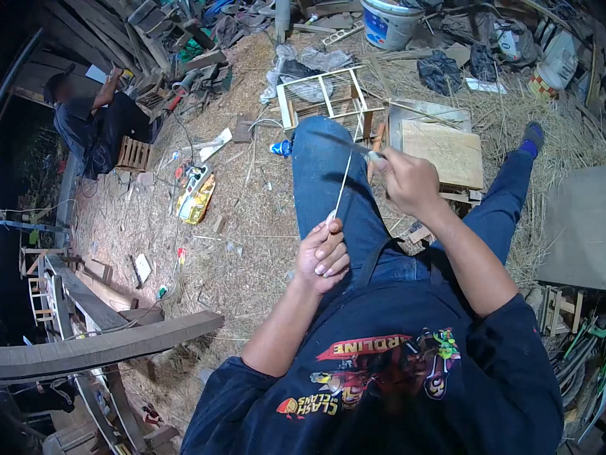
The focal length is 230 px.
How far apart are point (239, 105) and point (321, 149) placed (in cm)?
93.1

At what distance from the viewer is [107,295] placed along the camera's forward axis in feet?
3.887

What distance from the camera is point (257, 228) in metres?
1.014

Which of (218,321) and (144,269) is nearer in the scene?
(218,321)

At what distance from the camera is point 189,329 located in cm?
75.4

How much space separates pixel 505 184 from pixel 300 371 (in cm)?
82.1

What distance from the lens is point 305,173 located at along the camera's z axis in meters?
0.434

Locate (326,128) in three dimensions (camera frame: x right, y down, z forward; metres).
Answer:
(0.044, -0.189, 0.416)

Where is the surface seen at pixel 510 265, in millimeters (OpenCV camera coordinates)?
(831, 146, 651)

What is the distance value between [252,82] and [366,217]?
3.563 ft

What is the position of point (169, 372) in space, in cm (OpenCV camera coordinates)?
(-80.6, 84.7, 102.1)

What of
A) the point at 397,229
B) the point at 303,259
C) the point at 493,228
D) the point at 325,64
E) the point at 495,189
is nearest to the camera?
the point at 303,259

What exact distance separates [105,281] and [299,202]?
70.98 inches

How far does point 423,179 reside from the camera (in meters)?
0.311

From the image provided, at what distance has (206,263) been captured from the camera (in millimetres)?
1065

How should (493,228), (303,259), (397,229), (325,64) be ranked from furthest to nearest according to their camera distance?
(325,64)
(397,229)
(493,228)
(303,259)

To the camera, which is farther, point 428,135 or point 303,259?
point 428,135

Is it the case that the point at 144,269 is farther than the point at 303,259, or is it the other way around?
the point at 144,269

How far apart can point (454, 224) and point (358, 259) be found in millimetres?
196

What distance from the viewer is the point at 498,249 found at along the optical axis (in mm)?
467

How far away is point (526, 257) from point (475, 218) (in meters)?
0.441

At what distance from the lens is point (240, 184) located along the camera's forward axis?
1079 mm

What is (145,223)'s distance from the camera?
1.290m
